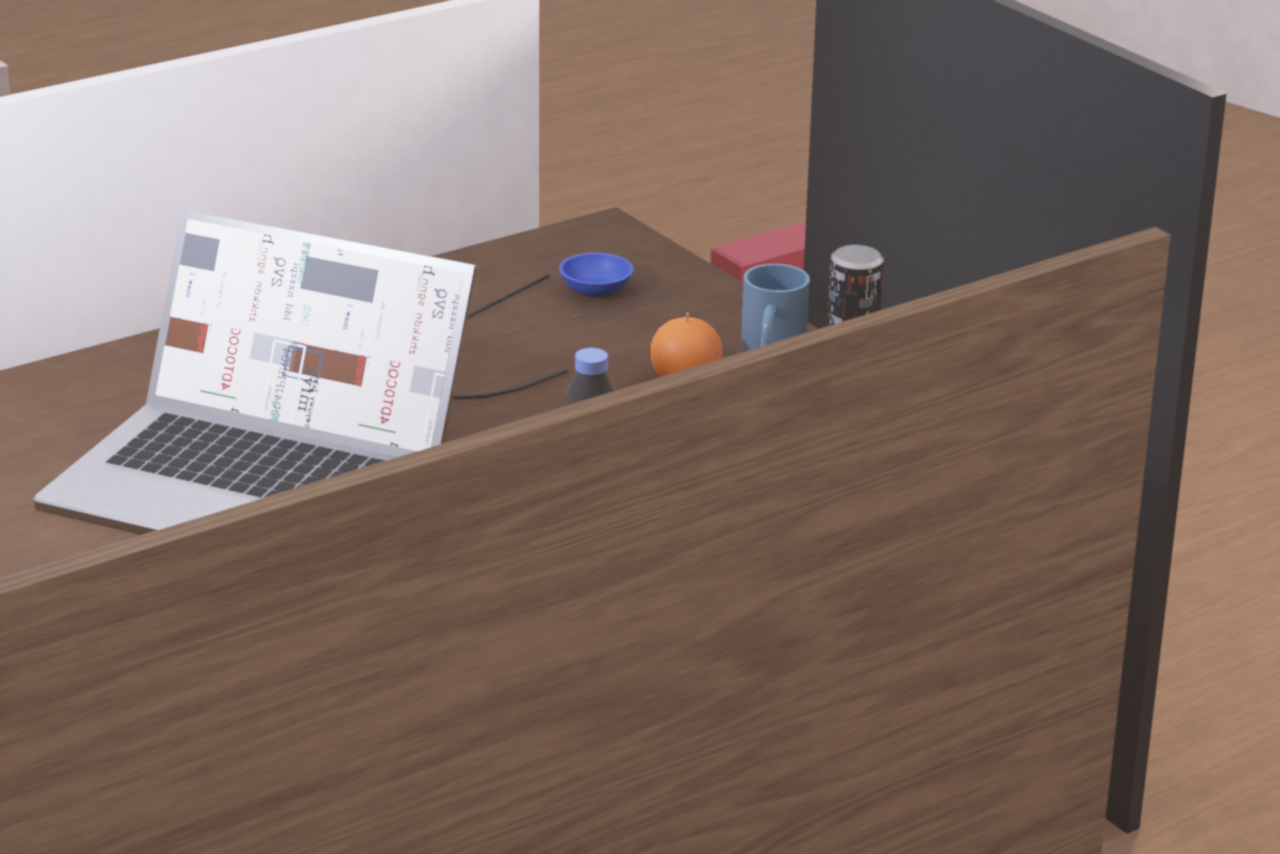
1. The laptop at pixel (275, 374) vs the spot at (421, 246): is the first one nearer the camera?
Yep
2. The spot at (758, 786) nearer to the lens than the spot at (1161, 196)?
Yep
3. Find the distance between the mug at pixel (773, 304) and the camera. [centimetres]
298
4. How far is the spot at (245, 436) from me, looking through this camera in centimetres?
287
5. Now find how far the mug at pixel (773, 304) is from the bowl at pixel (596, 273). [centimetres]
31
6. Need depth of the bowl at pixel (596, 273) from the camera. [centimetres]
323
